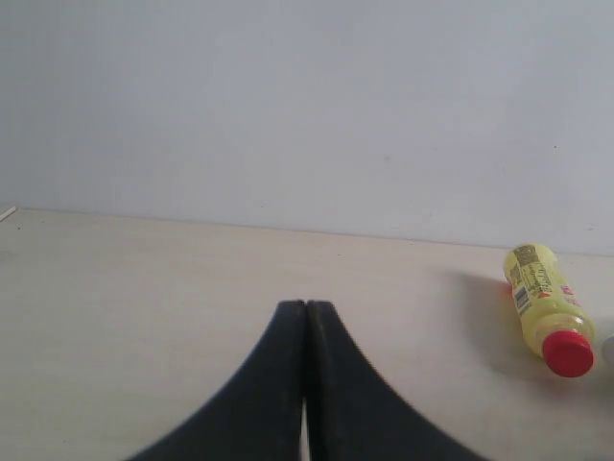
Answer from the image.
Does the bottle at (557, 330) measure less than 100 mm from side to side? Yep
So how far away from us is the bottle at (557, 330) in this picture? 446 mm, roughly.
